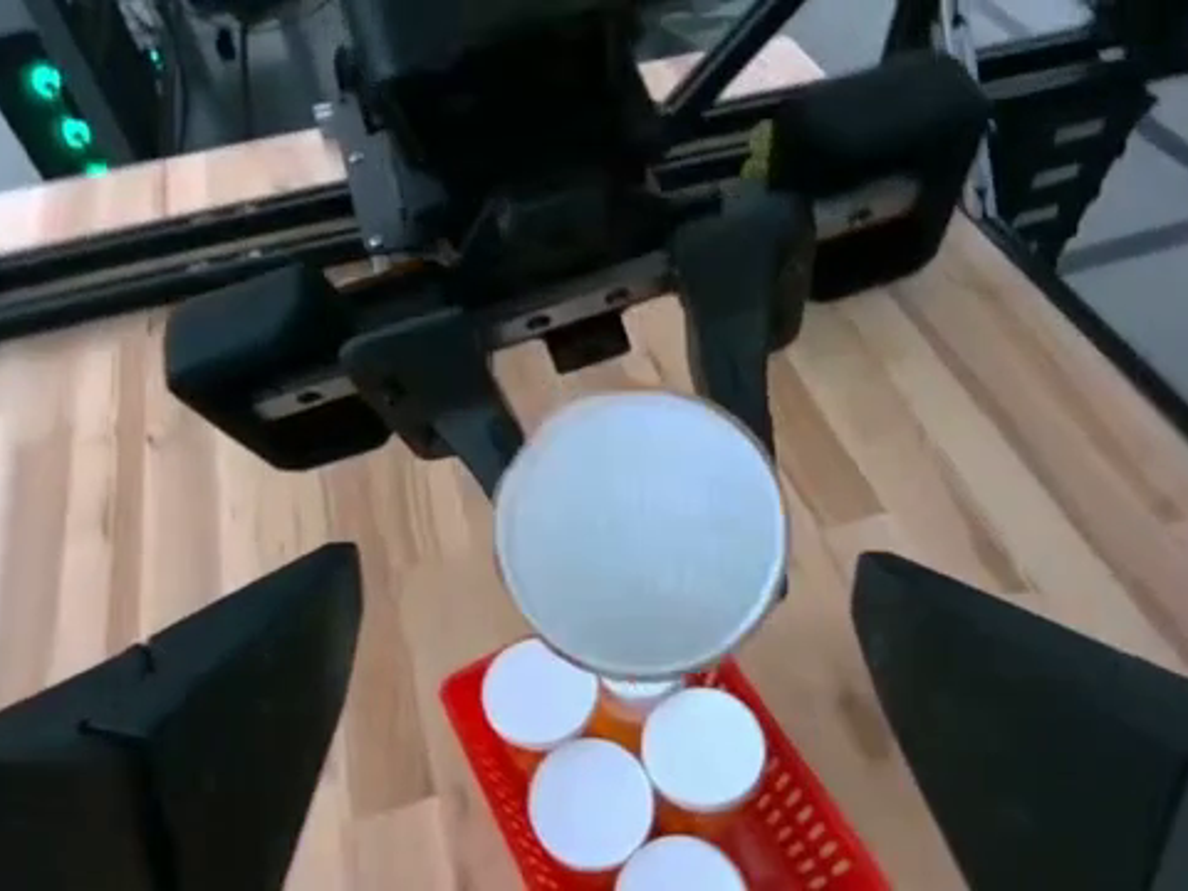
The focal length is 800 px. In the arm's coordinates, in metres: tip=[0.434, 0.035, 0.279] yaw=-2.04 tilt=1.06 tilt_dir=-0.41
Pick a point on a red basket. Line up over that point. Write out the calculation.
Red basket: pixel (793, 842)
Spot straight below the gripper: (626, 657)
Gap right in the picture ≈ 0.061 m
Gap up in the picture ≈ 0.032 m (measured parallel to the ground, though from here the point appears below the landing spot)
Picture right, in the arm's axes = (cos(yaw), sin(yaw)) = (cos(-2.04), sin(-2.04)) = (-0.452, -0.892)
Picture up, in the arm's axes = (-sin(yaw), cos(yaw)) = (0.892, -0.452)
Move = gap right × picture right + gap up × picture up = 0.061 × (-0.452, -0.892) + 0.032 × (0.892, -0.452) = (0.001, -0.069) m
New position = tip + move = (0.434, 0.035) + (0.001, -0.069) = (0.435, -0.034) m
Length of the move = √(0.001² + (-0.069)²) = 0.069 m
Lined up before moving (within 0.02 m)? 0.069 ≥ 0.02, so no
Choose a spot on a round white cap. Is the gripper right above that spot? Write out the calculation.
Round white cap: pixel (704, 751)
Spot straight below the gripper: (626, 657)
Gap right in the picture ≈ 0.027 m
Gap up in the picture ≈ 0.052 m (measured parallel to the ground, though from here the point appears below the landing spot)
Picture right, in the arm's axes = (cos(yaw), sin(yaw)) = (cos(-2.04), sin(-2.04)) = (-0.452, -0.892)
Picture up, in the arm's axes = (-sin(yaw), cos(yaw)) = (0.892, -0.452)
Move = gap right × picture right + gap up × picture up = 0.027 × (-0.452, -0.892) + 0.052 × (0.892, -0.452) = (0.034, -0.048) m
New position = tip + move = (0.434, 0.035) + (0.034, -0.048) = (0.468, -0.013) m
Length of the move = √(0.034² + (-0.048)²) = 0.059 m
Lined up (within 0.02 m)? 0.059 ≥ 0.02, so no
